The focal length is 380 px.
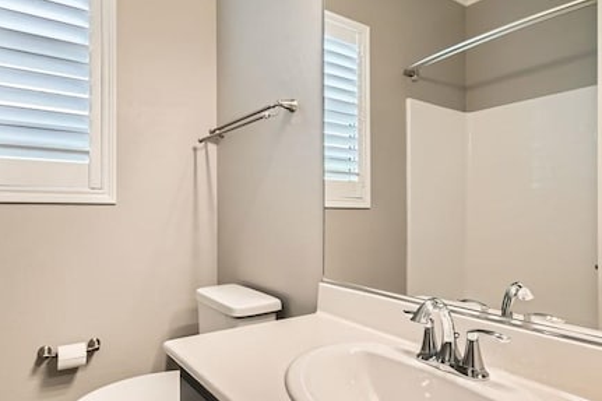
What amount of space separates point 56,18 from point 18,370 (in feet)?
4.65

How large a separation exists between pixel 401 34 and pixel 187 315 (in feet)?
4.89

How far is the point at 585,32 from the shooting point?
770mm

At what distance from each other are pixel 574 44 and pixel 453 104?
25 centimetres

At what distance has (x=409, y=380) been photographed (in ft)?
2.66

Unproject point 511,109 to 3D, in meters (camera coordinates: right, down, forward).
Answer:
(0.45, -0.20, 0.88)

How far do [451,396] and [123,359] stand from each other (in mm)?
1420

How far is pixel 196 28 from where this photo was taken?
186 cm

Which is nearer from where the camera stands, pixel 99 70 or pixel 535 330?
pixel 535 330

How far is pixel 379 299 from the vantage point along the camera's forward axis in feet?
3.57

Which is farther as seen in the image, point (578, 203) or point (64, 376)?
point (64, 376)

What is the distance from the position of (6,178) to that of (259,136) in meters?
1.00

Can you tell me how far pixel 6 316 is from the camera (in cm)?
136

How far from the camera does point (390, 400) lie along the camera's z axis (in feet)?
2.70

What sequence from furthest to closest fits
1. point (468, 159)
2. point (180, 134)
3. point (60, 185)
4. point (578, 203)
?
point (180, 134) → point (60, 185) → point (468, 159) → point (578, 203)

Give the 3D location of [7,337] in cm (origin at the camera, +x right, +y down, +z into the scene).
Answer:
(-114, 53, 136)

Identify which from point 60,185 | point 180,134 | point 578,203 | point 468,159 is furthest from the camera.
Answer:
point 180,134

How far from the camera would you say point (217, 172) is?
1.90 meters

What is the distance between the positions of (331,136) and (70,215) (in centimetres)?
112

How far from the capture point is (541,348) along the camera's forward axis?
0.77m

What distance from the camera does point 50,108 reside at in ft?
4.76

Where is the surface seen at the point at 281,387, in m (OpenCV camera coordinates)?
(-0.04, 0.35, 0.71)

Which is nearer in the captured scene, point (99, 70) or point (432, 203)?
point (432, 203)
